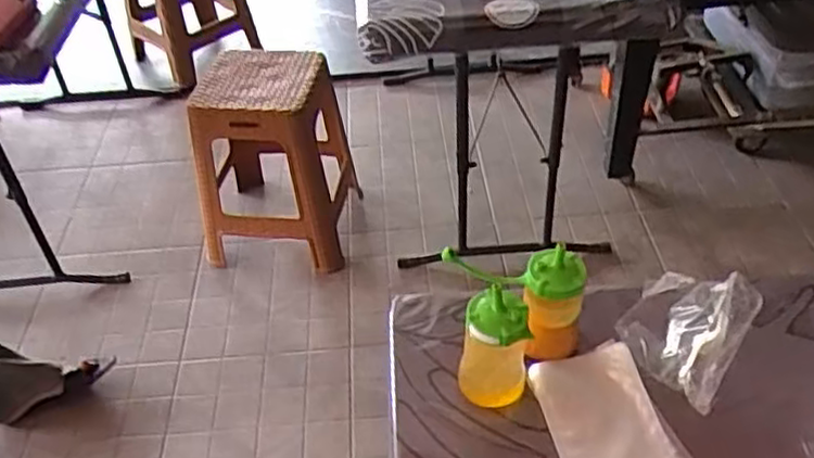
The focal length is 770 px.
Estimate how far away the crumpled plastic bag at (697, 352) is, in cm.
84.1
